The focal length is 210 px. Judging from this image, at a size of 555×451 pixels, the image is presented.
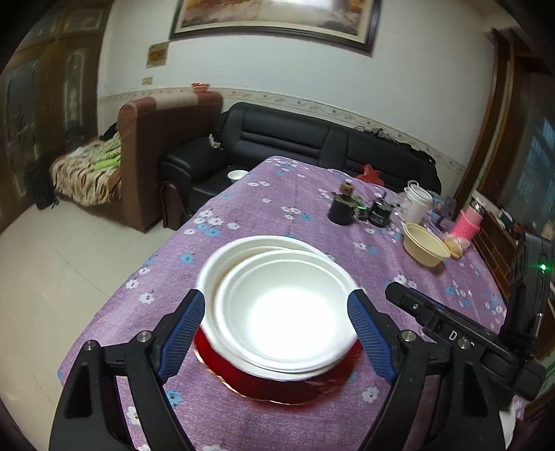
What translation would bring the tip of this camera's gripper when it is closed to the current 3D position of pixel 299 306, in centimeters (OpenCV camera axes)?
(2.1, 3.3, 5.9)

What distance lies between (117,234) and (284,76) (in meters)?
1.81

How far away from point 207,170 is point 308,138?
0.74m

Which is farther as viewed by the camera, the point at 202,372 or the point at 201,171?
the point at 201,171

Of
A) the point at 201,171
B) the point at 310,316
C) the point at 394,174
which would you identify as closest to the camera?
the point at 310,316

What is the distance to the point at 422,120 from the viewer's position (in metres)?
1.29

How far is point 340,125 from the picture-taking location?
147.7 cm

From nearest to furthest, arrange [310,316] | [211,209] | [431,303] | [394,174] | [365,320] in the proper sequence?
[365,320]
[431,303]
[310,316]
[211,209]
[394,174]

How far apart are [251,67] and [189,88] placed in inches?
25.53

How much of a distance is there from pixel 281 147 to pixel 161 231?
1075 mm

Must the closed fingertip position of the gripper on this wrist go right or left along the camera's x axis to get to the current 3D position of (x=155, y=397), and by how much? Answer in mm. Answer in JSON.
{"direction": "left", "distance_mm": 37}

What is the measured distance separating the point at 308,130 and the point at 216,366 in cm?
154.2

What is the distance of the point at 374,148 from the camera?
4.499ft

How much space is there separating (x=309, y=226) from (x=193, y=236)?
0.24 metres

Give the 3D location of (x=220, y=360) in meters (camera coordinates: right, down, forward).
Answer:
(-0.052, 0.118, 0.167)

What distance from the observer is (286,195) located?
0.54 meters

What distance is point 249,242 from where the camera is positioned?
0.22 metres

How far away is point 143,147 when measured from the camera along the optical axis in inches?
39.14

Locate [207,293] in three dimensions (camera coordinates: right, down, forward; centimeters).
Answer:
(-6.1, 5.3, 17.5)

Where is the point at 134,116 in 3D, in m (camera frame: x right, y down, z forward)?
(-0.758, -0.623, 0.824)

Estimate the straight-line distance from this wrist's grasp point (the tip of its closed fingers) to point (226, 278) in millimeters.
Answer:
69

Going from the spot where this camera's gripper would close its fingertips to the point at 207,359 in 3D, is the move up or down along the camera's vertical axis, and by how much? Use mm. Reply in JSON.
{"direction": "down", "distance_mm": 81}

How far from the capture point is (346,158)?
1.41 metres

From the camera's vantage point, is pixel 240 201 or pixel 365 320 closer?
pixel 365 320

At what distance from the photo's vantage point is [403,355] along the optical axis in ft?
0.21

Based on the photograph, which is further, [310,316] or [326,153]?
[326,153]

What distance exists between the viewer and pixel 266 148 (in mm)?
1461
